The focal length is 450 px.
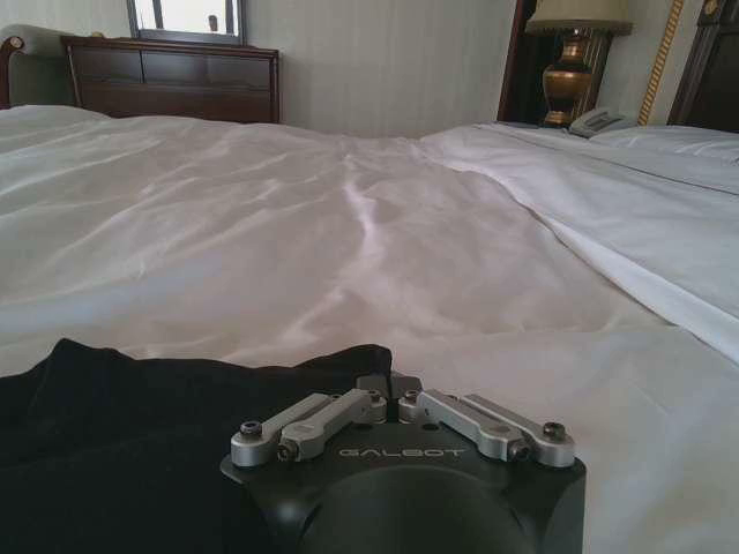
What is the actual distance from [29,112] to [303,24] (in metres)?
2.233

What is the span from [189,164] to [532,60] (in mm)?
2952

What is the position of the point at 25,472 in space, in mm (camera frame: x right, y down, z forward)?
(-138, 78, 182)

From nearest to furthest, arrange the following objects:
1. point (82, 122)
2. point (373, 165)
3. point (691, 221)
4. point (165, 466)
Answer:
point (165, 466), point (691, 221), point (373, 165), point (82, 122)

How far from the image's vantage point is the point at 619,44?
6.574ft

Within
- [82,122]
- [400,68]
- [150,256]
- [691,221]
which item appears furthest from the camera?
[400,68]

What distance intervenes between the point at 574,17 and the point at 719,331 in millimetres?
1950

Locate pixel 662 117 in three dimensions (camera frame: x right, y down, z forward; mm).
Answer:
(1155, -635, 1745)

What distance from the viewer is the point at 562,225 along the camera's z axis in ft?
1.708

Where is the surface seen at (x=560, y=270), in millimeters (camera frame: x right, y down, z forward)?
(184, -9, 425)

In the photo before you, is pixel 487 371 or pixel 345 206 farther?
pixel 345 206

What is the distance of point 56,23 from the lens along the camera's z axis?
2741mm

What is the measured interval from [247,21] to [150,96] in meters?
0.829

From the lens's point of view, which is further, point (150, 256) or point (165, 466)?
point (150, 256)

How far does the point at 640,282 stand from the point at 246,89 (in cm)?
263.6

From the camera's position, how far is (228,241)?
423 mm

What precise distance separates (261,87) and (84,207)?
2.370 m

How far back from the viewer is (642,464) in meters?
0.208

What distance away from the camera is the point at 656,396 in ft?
0.819

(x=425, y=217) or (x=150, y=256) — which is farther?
(x=425, y=217)

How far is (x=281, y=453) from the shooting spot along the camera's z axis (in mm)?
121

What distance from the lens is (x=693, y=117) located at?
5.136ft

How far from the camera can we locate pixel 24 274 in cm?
34.9
